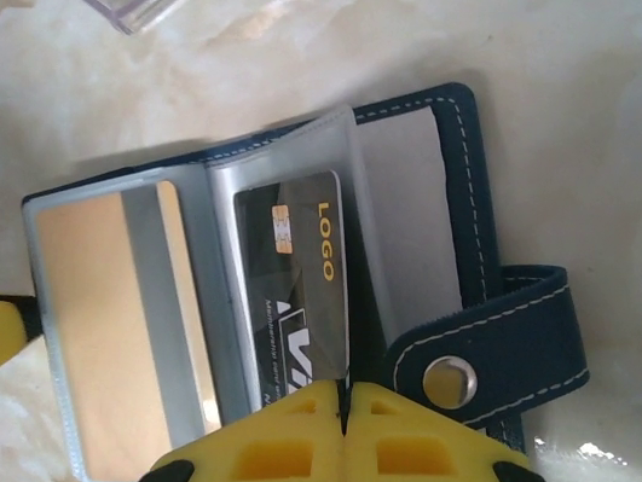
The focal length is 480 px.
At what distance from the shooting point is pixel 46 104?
171mm

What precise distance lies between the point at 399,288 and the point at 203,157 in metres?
0.07

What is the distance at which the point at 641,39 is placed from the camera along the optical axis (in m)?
0.09

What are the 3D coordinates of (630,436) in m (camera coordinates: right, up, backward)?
(0.064, -0.041, -0.096)

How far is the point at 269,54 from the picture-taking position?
0.412ft

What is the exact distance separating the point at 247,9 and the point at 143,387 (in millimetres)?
109

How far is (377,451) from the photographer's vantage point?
0.228 ft

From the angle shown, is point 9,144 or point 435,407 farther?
point 9,144

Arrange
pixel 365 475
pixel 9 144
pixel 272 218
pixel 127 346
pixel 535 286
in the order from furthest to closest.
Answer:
pixel 9 144 → pixel 127 346 → pixel 272 218 → pixel 535 286 → pixel 365 475

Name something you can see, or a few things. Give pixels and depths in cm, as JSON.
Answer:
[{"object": "black VIP card", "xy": [301, 285], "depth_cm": 10.2}]

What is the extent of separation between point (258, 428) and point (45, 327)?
114mm

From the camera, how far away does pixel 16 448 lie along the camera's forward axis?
20.9 centimetres

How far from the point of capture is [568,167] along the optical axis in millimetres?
95

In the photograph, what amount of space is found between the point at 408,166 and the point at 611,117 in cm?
4.1

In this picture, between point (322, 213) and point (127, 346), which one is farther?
point (127, 346)

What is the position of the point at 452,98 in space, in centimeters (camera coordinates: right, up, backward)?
(2.8, 3.1, -10.0)

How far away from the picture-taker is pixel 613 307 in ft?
0.31

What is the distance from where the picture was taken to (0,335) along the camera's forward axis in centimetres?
14.3
